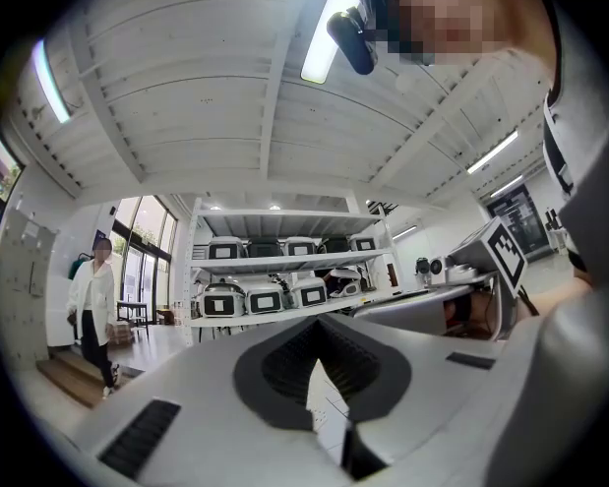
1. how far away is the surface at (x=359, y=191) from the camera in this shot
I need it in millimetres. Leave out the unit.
2296
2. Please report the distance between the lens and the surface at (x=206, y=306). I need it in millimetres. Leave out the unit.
905
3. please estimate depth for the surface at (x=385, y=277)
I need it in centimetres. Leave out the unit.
172.4
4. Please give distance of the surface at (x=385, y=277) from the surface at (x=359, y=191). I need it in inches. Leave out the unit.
56.5
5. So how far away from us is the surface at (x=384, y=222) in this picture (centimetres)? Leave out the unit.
154.8
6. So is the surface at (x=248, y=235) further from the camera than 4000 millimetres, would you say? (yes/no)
No.
